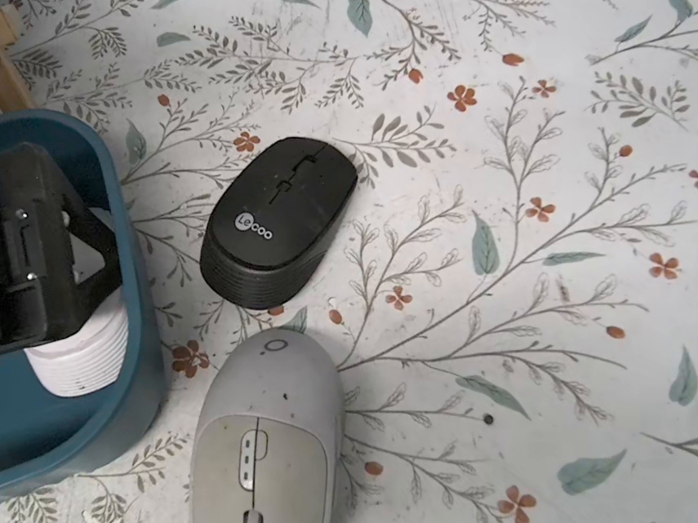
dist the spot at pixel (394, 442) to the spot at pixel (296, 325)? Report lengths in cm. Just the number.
7
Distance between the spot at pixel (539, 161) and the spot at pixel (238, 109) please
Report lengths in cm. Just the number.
18
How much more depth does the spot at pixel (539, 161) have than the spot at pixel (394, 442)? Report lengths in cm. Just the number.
6
